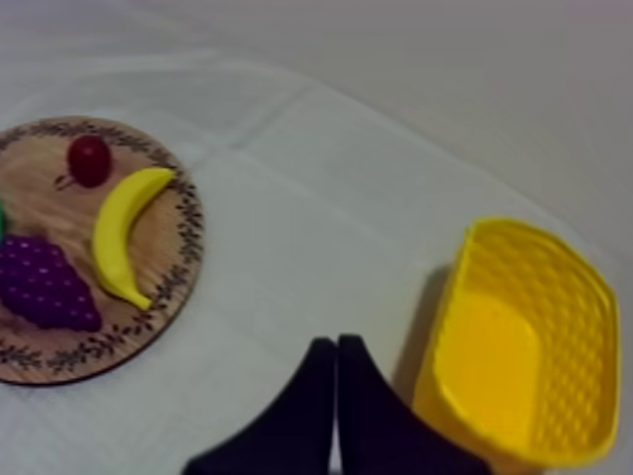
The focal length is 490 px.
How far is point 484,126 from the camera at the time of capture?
0.593 m

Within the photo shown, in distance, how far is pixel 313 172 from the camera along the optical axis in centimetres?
54.0

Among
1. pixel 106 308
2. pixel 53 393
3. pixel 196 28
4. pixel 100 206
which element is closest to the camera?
pixel 53 393

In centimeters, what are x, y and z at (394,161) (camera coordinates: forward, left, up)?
(58.5, -9.4, 9.3)

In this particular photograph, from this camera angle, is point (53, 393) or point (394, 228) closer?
point (53, 393)

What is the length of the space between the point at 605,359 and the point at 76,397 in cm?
44.9

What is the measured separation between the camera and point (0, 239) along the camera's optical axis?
0.368 metres

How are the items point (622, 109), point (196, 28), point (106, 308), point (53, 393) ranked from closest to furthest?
point (53, 393) → point (106, 308) → point (622, 109) → point (196, 28)

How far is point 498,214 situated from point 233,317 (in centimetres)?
35.4

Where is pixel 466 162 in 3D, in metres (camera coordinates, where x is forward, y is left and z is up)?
(0.624, -0.198, 0.100)

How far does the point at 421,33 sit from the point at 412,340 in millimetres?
366

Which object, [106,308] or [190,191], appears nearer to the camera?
[106,308]

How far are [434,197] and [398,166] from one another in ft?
0.190

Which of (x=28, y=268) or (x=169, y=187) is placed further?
(x=169, y=187)

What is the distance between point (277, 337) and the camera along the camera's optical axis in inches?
16.29

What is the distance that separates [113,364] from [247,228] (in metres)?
0.187

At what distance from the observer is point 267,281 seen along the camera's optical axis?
1.456 feet

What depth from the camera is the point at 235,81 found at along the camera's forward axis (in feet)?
1.960

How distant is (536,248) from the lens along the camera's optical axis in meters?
0.437

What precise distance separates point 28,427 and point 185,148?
32.3 cm

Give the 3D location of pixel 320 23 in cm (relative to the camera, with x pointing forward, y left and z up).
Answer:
(60.2, -0.1, 28.1)

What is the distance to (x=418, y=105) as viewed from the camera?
24.22 inches

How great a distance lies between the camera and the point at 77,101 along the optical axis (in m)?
0.512
